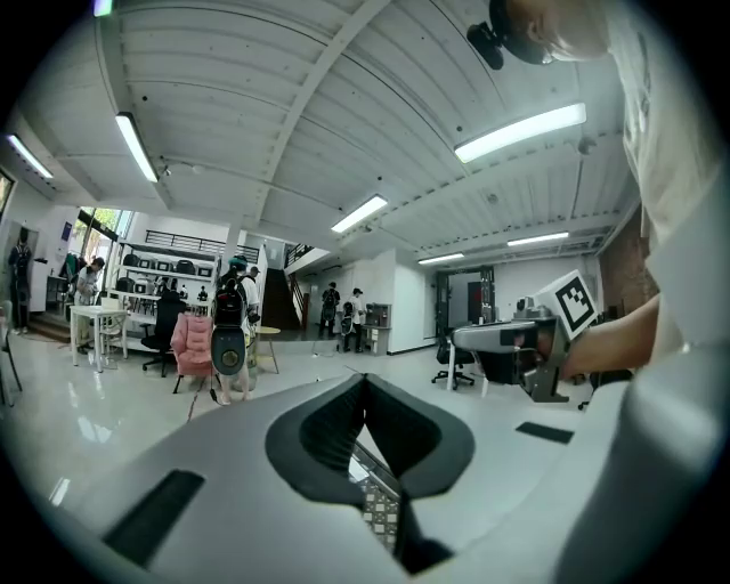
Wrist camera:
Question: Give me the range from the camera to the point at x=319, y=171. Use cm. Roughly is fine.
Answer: 191 centimetres from the camera.

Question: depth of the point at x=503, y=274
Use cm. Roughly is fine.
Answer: About 419 centimetres from the camera.

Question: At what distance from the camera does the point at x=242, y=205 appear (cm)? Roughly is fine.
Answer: 253 centimetres, roughly.

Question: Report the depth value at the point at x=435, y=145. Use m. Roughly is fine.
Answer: Close to 1.41 metres.

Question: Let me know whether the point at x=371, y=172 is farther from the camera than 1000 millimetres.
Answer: yes

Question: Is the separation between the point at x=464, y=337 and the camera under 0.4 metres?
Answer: yes

